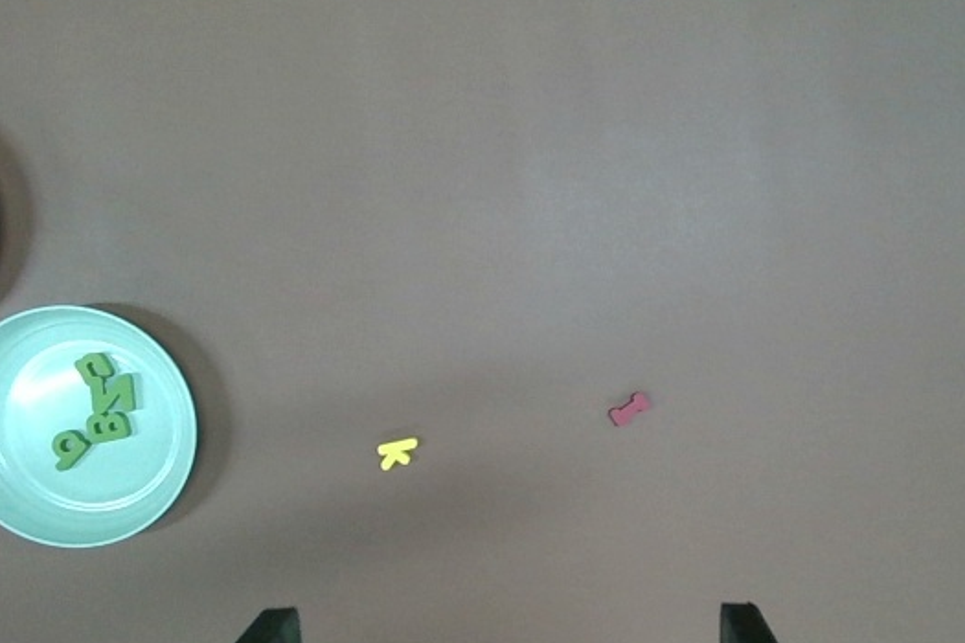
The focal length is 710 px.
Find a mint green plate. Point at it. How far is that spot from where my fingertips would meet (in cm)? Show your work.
Where the fingertips would meet: at (512, 616), depth: about 16.4 cm
Mint green plate: at (26, 390), depth: about 58.2 cm
Ahead = object depth - fingertip depth = 58.2 - 16.4 = 41.8 cm
Right of the fingertips: about -42.9 cm
Down from the fingertips: about -3.3 cm
Distance = sqrt(ahead^2 + right^2 + down^2) = sqrt(41.8^2 + (-42.9)^2 + (-3.3)^2) = 60.0 cm
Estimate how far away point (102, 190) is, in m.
0.574
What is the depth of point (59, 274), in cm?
57.9
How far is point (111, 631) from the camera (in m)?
0.611
